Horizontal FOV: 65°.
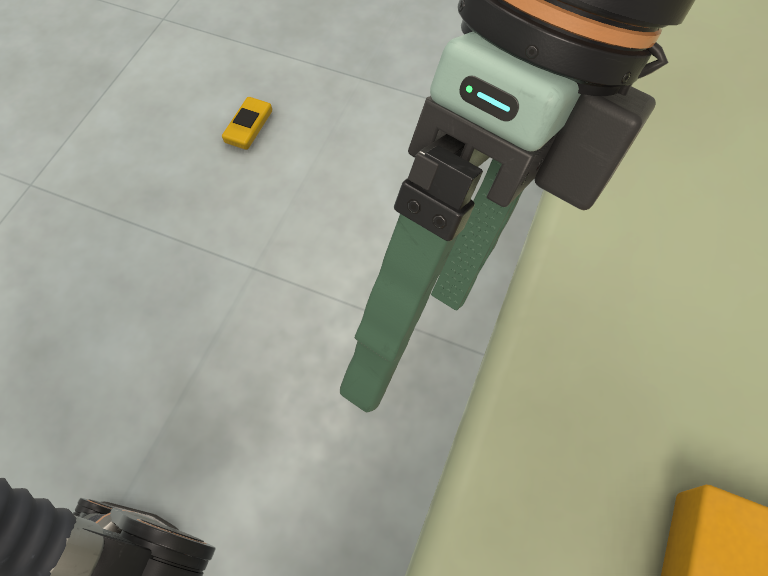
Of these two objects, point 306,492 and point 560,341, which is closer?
point 560,341

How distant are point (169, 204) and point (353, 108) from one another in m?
0.509

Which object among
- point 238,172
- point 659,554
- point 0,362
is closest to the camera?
point 659,554

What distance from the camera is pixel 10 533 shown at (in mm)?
584

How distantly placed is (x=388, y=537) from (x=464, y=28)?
1.037 metres

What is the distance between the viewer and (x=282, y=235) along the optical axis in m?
1.364

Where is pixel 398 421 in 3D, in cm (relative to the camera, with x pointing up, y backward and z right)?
(-26.0, -117.7, 2.8)

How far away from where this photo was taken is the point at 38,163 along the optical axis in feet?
4.799

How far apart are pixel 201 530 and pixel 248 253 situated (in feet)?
1.884

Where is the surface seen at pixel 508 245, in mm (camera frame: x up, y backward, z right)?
(95, -1344, 277)

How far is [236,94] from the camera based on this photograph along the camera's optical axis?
154.9 centimetres

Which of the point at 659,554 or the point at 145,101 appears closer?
the point at 659,554

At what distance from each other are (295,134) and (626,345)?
3.891ft

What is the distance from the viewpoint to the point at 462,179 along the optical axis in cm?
17.9

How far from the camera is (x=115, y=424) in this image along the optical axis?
3.879 feet

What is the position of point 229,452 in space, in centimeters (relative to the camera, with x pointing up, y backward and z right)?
(-31.5, -115.5, -29.5)

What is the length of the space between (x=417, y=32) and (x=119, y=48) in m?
0.804

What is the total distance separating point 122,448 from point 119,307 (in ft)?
0.996

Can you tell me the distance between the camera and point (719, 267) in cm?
48.4

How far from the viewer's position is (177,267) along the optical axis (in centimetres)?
133.2

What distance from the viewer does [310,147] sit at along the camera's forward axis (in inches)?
57.93

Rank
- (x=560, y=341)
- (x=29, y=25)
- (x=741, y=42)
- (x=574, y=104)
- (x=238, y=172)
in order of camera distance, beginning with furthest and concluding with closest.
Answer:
(x=29, y=25) > (x=238, y=172) > (x=741, y=42) > (x=560, y=341) > (x=574, y=104)
